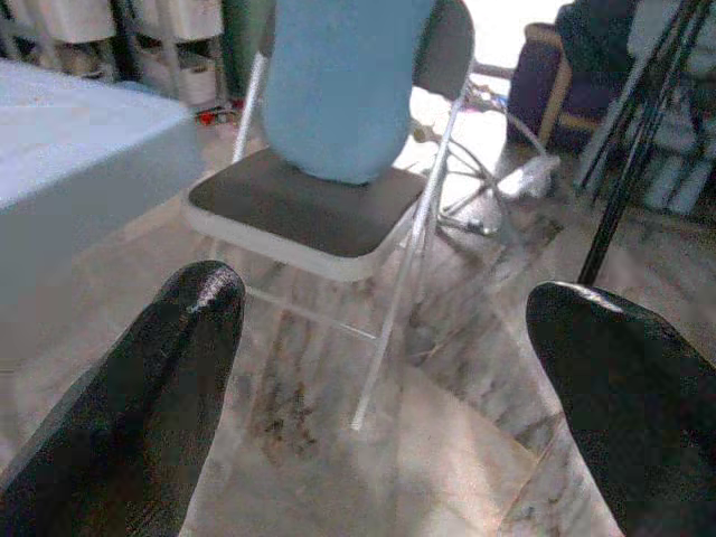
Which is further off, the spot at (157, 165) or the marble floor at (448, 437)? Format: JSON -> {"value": "marble floor at (448, 437)"}
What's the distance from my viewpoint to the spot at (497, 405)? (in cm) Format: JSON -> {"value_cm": 92.4}
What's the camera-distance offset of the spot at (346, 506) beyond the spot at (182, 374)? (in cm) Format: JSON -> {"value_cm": 68.5}
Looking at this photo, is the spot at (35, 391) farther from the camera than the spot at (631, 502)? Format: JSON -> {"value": true}
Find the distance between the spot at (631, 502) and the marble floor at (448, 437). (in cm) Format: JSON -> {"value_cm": 84.5}
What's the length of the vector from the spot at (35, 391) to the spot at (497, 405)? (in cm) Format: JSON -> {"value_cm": 89.8}
